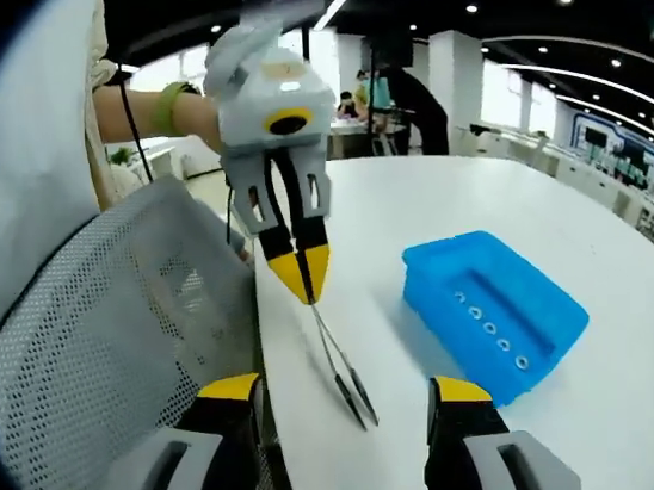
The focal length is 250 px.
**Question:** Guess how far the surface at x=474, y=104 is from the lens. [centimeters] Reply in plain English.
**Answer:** Roughly 303.8 cm.

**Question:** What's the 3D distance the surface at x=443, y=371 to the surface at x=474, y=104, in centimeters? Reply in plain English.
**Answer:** Approximately 432.0 cm.

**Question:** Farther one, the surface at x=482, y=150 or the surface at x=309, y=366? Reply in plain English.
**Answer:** The surface at x=482, y=150 is further.

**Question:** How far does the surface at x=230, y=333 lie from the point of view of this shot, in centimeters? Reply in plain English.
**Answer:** It's about 22.2 cm away.

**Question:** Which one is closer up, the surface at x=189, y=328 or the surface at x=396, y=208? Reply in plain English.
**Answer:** The surface at x=189, y=328, I think.

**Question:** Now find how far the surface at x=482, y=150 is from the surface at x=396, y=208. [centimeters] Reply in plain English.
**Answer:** Around 328.1 cm.

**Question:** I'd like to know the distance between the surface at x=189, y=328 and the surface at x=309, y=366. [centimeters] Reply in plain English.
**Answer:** ~11.1 cm

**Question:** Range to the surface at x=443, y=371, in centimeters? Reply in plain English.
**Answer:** It's about 16.9 cm away.

